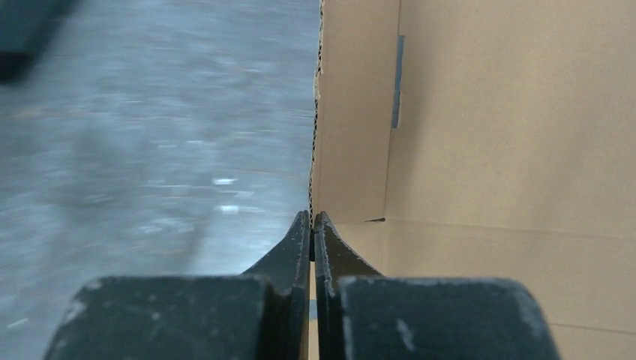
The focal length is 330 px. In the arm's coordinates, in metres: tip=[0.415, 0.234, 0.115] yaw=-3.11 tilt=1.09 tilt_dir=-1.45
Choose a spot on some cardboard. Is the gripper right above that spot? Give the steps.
Cardboard: at (496, 180)
Going straight down, the gripper lands at: (335, 229)
Gap right in the picture ≈ 0.119 m
Gap up in the picture ≈ 0.034 m
Picture right, in the arm's axes = (cos(yaw), sin(yaw)) = (cos(-3.11), sin(-3.11)) = (-1.000, -0.032)
Picture up, in the arm's axes = (-sin(yaw), cos(yaw)) = (0.032, -1.000)
Move = gap right * picture right + gap up * picture up = 0.119 * (-1.000, -0.032) + 0.034 * (0.032, -1.000) = (-0.118, -0.038) m
New position = tip + move = (0.415, 0.234) + (-0.118, -0.038) = (0.297, 0.196) m
Length of the move = sqrt((-0.118)^2 + (-0.038)^2) = 0.124 m
Lined up (within 0.02 m)? 0.124 >= 0.02, so no
